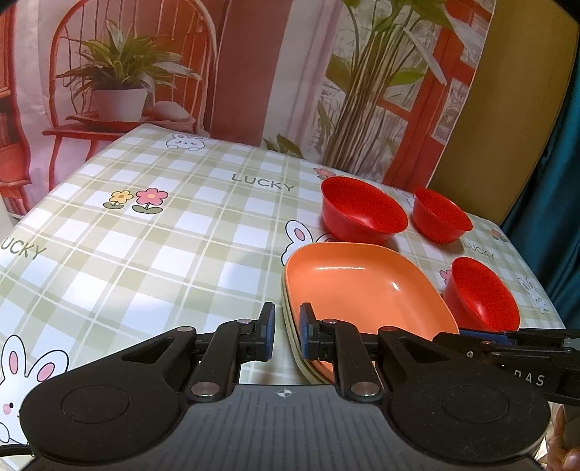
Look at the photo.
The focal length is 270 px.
From the camera, how far is the green plaid cloth at column 163, row 235? No need to be exact. Don't use digits. Answer: ten inches
Give me the range from the camera to the printed backdrop at column 182, row 73. No need to be exact. Don't use digits. Answer: sixteen inches
How far from the camera would you say the spot at pixel column 488, row 201 is? No need to be exact. Don't use digits. Answer: twenty-one inches
How distant is the green plaid cloth at column 163, row 235 from the printed backdrop at column 182, row 73? No need to be exact. Don't use digits. Answer: fourteen inches
What's the camera depth reading for the spot at pixel column 232, row 36? No need to be exact. Don't use digits. Answer: fourteen inches
Which sits in front relative to the camera, the spot at pixel column 185, row 229 or the spot at pixel column 183, row 124? Answer: the spot at pixel column 185, row 229
please estimate depth for the spot at pixel column 172, row 83
No need to be exact. Don't use digits. Answer: seventeen inches
Tell me the distance from the camera to the spot at pixel column 380, row 208. No need to be exact. Don't use digits. Answer: fourteen inches
